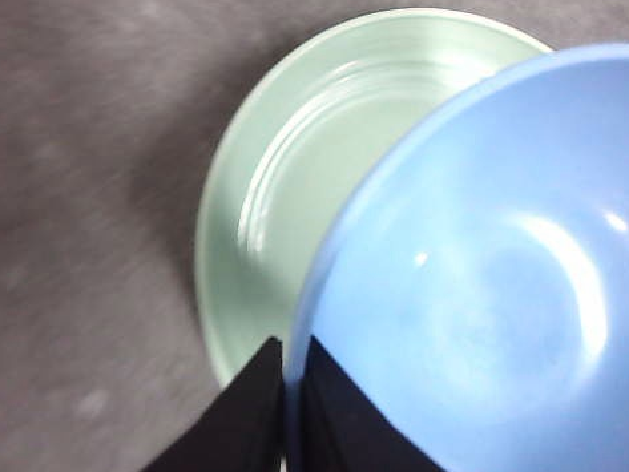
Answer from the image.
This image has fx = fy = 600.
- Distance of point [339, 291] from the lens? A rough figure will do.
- It's roughly 14 cm from the lens.
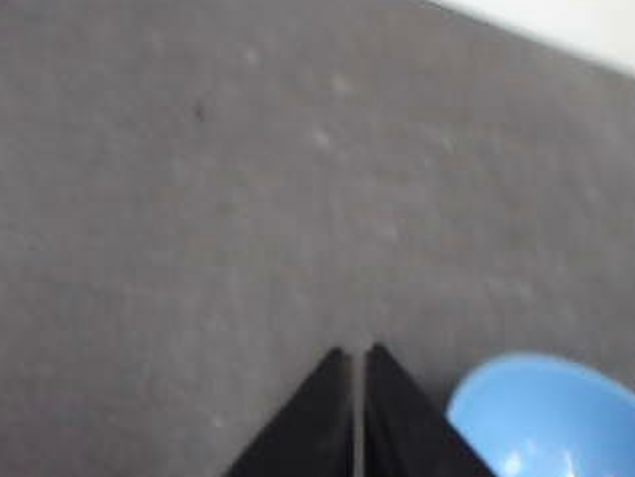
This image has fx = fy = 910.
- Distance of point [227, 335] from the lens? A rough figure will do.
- It's roughly 41 cm from the lens.
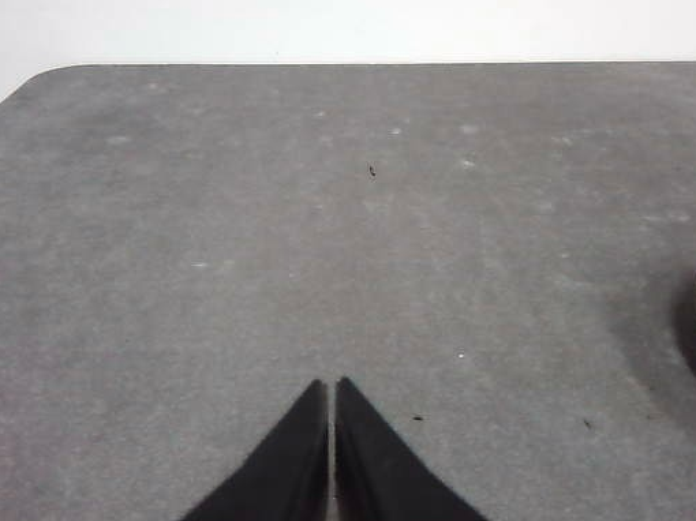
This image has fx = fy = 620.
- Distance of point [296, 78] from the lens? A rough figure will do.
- It's roughly 65 cm from the lens.
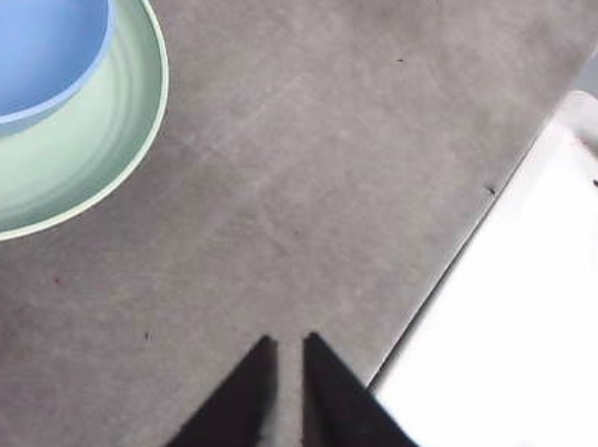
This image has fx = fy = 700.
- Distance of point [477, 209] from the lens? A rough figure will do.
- It's roughly 45 cm from the lens.
